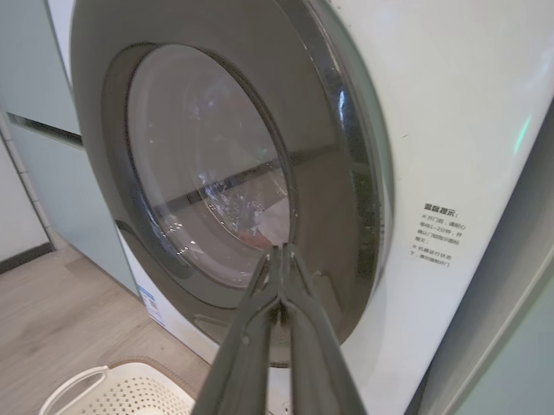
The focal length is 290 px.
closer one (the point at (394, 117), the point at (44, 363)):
The point at (394, 117).
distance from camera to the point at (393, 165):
19.8 cm.
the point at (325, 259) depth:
20.9 cm.
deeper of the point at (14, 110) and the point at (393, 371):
The point at (14, 110).
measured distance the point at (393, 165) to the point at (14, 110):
95.1 cm.
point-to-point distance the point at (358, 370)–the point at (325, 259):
18.3 cm.
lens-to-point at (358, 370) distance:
30.9 cm.
